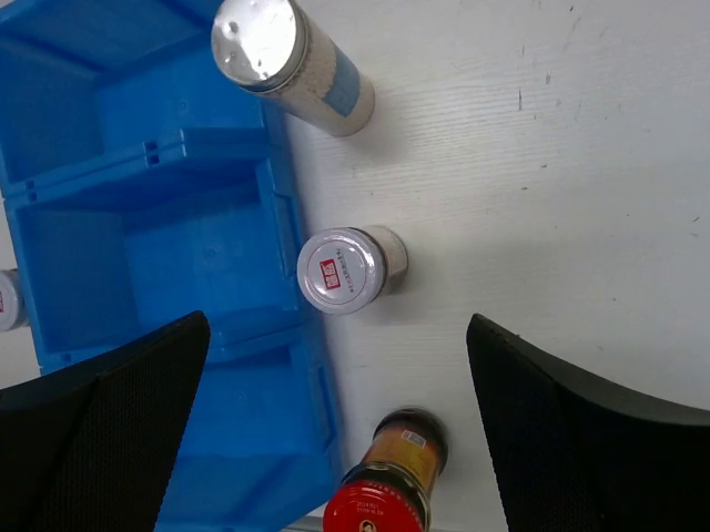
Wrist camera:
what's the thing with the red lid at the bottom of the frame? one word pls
Jar
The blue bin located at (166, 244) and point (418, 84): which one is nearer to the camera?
point (418, 84)
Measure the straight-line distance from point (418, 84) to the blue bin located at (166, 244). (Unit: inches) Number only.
11.9
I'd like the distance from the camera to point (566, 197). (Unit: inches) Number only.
13.2
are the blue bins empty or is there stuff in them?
The blue bins look empty.
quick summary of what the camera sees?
A gripper's two dark fingers over a scuffed white surface, with blue plastic bins on the left and several lidded containers around them.
